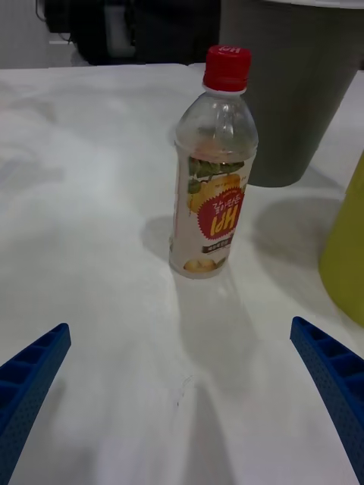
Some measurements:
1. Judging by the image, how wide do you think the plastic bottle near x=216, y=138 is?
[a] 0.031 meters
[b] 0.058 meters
[b] 0.058 meters
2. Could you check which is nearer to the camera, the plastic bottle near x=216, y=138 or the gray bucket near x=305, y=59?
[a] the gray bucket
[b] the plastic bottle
[b] the plastic bottle
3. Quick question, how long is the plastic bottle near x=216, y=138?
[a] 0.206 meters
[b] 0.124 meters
[a] 0.206 meters
